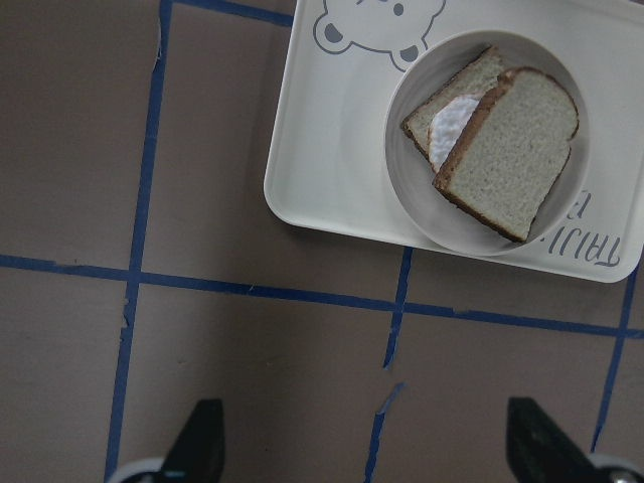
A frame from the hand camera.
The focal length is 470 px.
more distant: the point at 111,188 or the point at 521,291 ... The point at 521,291
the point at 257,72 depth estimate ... 39.9 cm
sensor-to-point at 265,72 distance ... 40.1 cm
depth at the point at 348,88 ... 41.3 cm
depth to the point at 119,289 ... 40.0 cm
